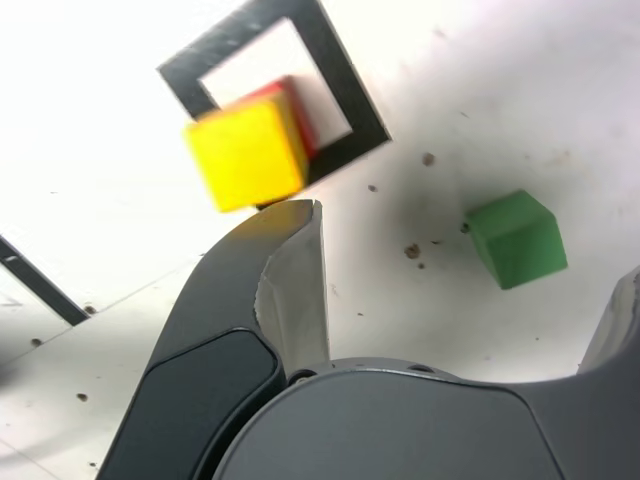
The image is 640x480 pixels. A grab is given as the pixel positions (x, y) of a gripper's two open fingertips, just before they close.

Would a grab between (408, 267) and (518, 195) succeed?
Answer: No

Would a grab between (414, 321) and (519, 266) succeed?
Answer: No

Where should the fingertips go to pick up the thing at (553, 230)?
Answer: [[459, 251], [557, 213]]

